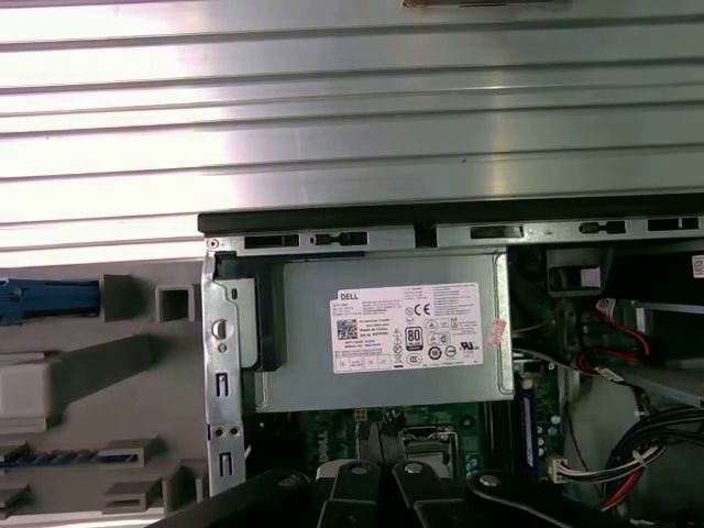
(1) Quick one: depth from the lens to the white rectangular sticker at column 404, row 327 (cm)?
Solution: 22.3cm
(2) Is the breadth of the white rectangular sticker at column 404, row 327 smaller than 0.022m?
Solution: No
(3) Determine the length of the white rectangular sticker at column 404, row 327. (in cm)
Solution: 7.6cm
